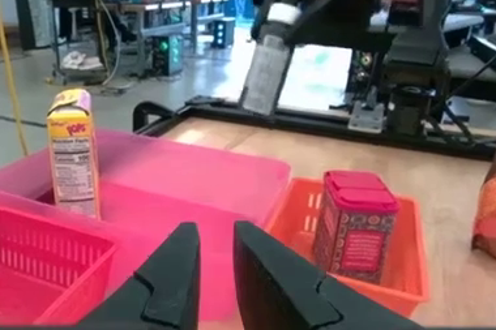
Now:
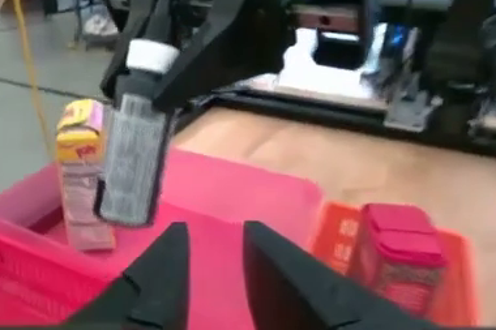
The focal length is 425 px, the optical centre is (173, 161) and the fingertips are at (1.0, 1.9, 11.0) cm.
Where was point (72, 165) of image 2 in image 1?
[63, 142]
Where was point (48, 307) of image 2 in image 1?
[41, 270]
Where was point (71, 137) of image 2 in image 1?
[62, 116]
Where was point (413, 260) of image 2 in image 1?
[367, 208]
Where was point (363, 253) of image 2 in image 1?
[326, 214]
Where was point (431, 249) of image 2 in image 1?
[383, 200]
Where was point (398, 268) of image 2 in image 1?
[354, 216]
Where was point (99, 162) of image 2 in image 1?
[89, 140]
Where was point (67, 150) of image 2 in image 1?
[59, 128]
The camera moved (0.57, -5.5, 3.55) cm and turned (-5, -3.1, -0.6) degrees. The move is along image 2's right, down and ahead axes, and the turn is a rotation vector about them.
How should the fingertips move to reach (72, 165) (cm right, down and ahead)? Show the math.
Same point in image 1: (63, 142)
Lens distortion: small
Corrected for the turn = (63, 142) rotated by (5, 3.1, 0.6) degrees = (87, 104)
Parallax in y = 104 - 165 = -61 px
Pixels from centre = 104 - 161 = -57 px
Depth = (focal length · move down - pixels from centre · move ahead) / parallax = (425 · (-5.5) - (-57) · 3.55) / (-61) = (-2337.5 - (-202.35)) / (-61) = -2135.15 / (-61) = 35.0 cm
Right of the camera = (x - centre x) · depth / focal length = (72 - 173) · 35.0 / 425 = -8.3 cm
Down from the camera = (y - centre y) · depth / focal length = (165 - 161) · 35.0 / 425 = 0.3 cm
Offset = (right, down, depth) - fingertips = (-8.3, 0.3, 35.0) - (1.0, 1.9, 11.0) = (-9.3, -1.6, 24.0) cm
Between the fingers? no
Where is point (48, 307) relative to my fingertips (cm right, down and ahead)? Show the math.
Same point in image 1: (41, 270)
Lens distortion: small
Corrected for the turn = (41, 270) rotated by (5, 3.1, 0.6) degrees = (67, 229)
Parallax in y = 229 - 307 = -78 px
Pixels from centre = 229 - 161 = 68 px
Depth = (focal length · move down - pixels from centre · move ahead) / parallax = (425 · (-5.5) - 68 · 3.55) / (-78) = (-2337.5 - 241.4) / (-78) = -2578.9 / (-78) = 33.1 cm
Right of the camera = (x - centre x) · depth / focal length = (48 - 173) · 33.1 / 425 = -9.7 cm
Down from the camera = (y - centre y) · depth / focal length = (307 - 161) · 33.1 / 425 = 11.4 cm
Offset = (right, down, depth) - fingertips = (-9.7, 11.4, 33.1) - (1.0, 1.9, 11.0) = (-10.7, 9.5, 22.1) cm
Between the fingers? no
